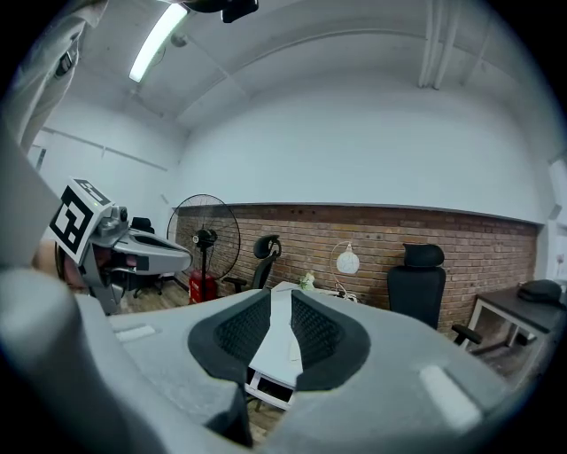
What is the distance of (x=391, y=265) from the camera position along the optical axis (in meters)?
0.83

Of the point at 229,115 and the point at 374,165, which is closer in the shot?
the point at 374,165

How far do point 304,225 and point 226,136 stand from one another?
163.4 cm

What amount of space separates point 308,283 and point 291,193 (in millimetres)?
713

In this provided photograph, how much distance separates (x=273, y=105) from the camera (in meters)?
1.28

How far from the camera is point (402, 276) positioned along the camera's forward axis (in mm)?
647

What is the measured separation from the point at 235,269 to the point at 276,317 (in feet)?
3.27

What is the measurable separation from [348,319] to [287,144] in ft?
4.47

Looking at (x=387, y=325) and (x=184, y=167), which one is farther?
(x=184, y=167)

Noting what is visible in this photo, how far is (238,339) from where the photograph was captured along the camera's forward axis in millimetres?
65

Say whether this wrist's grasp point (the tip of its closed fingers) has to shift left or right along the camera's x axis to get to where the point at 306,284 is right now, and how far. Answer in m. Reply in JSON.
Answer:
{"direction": "right", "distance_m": 0.189}

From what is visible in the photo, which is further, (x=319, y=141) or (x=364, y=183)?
(x=319, y=141)

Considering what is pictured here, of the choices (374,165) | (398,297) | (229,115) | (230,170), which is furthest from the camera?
(229,115)

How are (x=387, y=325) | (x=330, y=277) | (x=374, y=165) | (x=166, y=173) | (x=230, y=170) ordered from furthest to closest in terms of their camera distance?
1. (x=166, y=173)
2. (x=230, y=170)
3. (x=330, y=277)
4. (x=374, y=165)
5. (x=387, y=325)

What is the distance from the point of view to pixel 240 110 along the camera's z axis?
5.053 ft

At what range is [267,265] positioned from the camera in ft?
2.56

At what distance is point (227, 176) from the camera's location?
1454mm

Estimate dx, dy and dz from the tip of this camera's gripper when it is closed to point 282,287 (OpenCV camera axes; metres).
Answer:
(0.006, 0.422, 0.867)

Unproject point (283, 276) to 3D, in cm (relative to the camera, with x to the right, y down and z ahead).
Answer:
(0.7, 46.3, 118.3)

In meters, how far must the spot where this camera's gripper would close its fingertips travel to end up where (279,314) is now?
0.65

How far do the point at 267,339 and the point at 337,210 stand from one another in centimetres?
97.3

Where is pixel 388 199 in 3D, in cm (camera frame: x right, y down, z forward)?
(72.7, -18.2, 77.1)

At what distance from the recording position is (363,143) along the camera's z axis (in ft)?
2.83

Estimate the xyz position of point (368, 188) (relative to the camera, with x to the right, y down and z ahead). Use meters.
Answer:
(0.605, -0.263, 0.836)

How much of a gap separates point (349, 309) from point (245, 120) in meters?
2.05

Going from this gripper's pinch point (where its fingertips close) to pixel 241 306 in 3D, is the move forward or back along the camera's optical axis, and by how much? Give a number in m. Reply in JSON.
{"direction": "back", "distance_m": 0.030}

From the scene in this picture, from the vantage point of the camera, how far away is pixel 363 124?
2.824ft
